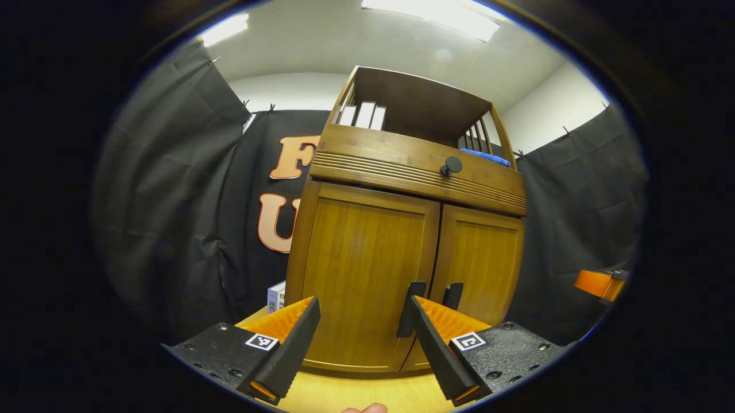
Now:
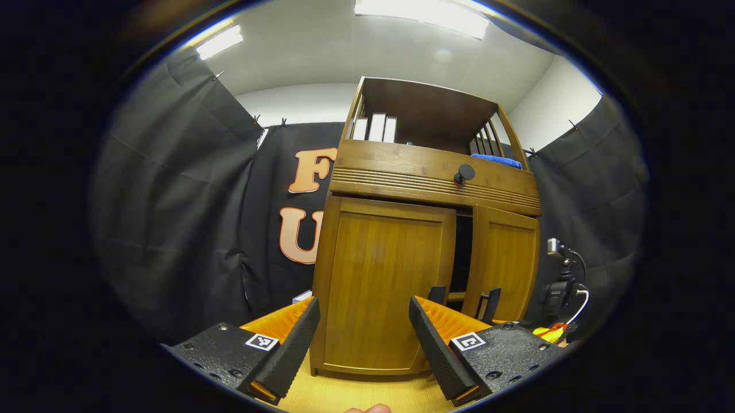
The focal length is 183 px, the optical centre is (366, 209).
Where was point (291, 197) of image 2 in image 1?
[273, 182]
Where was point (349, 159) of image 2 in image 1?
[332, 144]
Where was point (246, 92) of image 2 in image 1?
[238, 77]
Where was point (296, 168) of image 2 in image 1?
[280, 154]
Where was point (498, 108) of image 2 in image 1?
[491, 107]
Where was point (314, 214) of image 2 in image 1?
[294, 202]
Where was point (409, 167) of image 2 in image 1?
[394, 156]
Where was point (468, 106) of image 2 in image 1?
[460, 102]
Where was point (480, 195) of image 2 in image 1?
[466, 190]
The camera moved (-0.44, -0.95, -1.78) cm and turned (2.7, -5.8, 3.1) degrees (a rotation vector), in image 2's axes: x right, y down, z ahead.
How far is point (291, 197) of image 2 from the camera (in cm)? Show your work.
Same point in image 1: (273, 182)
Lens distortion: too large to triangulate
Estimated depth ≈ 91.3 cm
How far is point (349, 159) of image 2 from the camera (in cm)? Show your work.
Same point in image 1: (332, 144)
Lens distortion: too large to triangulate
Estimated depth ≈ 39.5 cm
